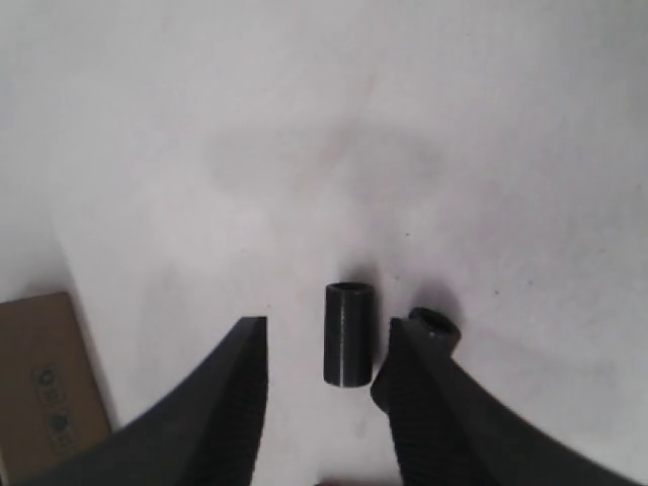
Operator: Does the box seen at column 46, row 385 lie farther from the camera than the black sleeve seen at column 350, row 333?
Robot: yep
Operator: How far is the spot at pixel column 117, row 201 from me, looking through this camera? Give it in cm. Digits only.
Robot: 23.7
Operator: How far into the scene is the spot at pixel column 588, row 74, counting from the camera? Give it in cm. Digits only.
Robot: 14.4
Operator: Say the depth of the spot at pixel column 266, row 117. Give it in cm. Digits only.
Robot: 19.5
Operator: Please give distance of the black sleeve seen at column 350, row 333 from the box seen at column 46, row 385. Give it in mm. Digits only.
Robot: 158
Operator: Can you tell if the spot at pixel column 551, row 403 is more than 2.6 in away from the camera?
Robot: yep
